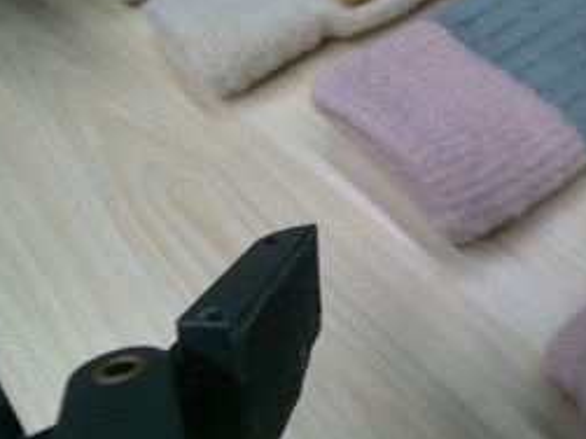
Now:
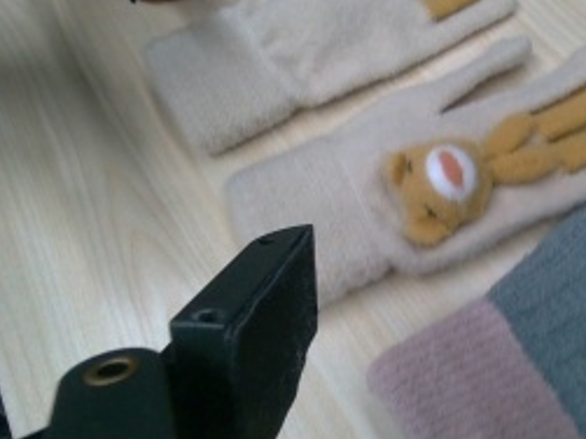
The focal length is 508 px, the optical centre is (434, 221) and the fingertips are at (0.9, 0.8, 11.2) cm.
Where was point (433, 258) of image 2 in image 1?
[365, 11]
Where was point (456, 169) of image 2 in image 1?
out of view
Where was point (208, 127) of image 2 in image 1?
out of view
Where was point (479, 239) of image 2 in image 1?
out of view
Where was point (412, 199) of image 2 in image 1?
out of view
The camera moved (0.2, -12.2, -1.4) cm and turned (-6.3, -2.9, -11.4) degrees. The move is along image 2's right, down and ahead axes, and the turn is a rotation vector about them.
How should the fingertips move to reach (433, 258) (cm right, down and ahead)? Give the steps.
In image 1: (365, 11)
Lens distortion: small
Corrected for the turn = (365, 11) rotated by (6.3, 2.9, 11.4) degrees = (439, -64)
Parallax in y = -64 - 258 = -322 px
Pixels from centre = -64 - 221 = -285 px
Depth = (focal length · move down - pixels from centre · move ahead) / parallax = (508 · (-12.2) - (-285) · (-1.4)) / (-322) = (-6197.6 - 399) / (-322) = -6596.6 / (-322) = 20.5 cm
Right of the camera = (x - centre x) · depth / focal length = (433 - 434) · 20.5 / 508 = 0.0 cm
Down from the camera = (y - centre y) · depth / focal length = (258 - 221) · 20.5 / 508 = 1.5 cm
From the fingertips = (right, down, depth) - fingertips = (0.0, 1.5, 20.5) - (0.9, 0.8, 11.2) = (-0.9, 0.7, 9.3) cm
Between the fingers? no
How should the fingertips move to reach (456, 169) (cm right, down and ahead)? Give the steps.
In image 1: out of view, so can't triangulate
Estimated depth ≈ 19.7 cm
Right of the camera = (x - centre x) · depth / focal length = (456 - 434) · 19.7 / 508 = 0.9 cm
Down from the camera = (y - centre y) · depth / focal length = (169 - 221) · 19.7 / 508 = -2.0 cm
From the fingertips = (right, down, depth) - fingertips = (0.9, -2.0, 19.7) - (0.9, 0.8, 11.2) = (0.0, -2.8, 8.5) cm
Between the fingers? no
